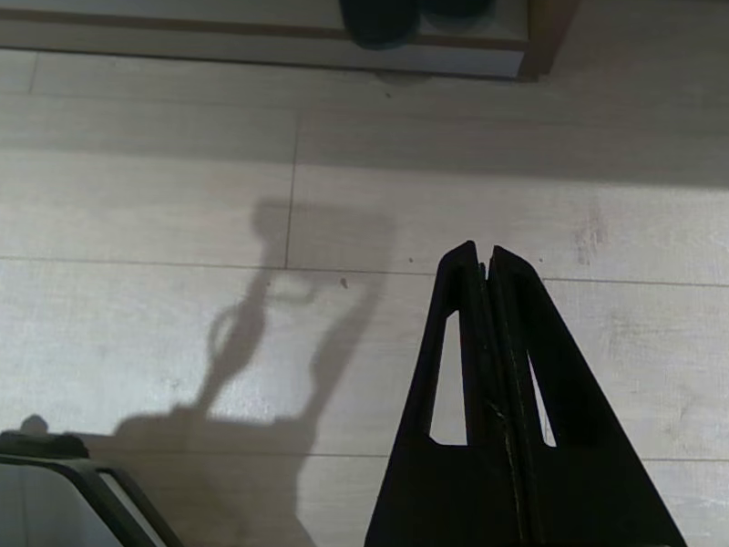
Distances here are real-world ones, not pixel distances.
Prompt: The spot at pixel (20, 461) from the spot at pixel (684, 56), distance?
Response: I get 81 cm.

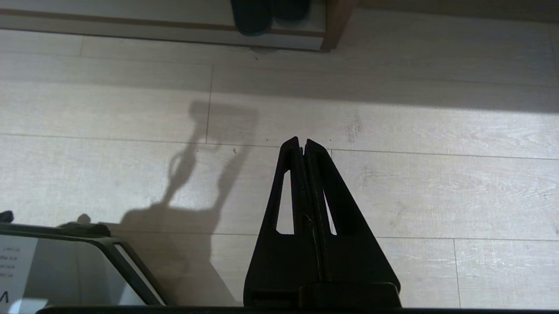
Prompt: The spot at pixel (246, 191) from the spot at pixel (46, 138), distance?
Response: I get 45 cm.

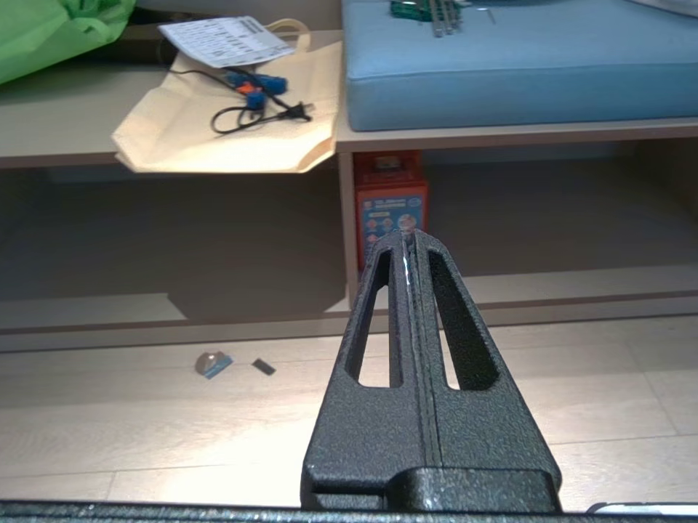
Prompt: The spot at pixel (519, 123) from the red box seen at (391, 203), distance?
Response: I get 28 cm.

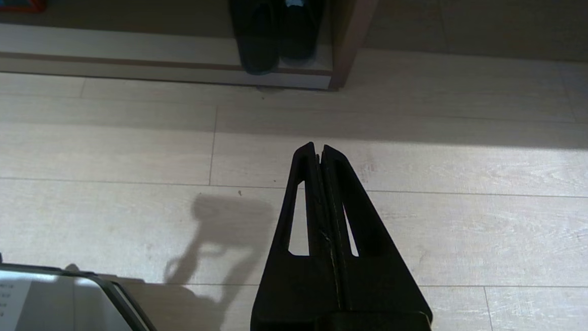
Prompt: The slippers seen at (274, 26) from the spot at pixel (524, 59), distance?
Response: I get 70 cm.

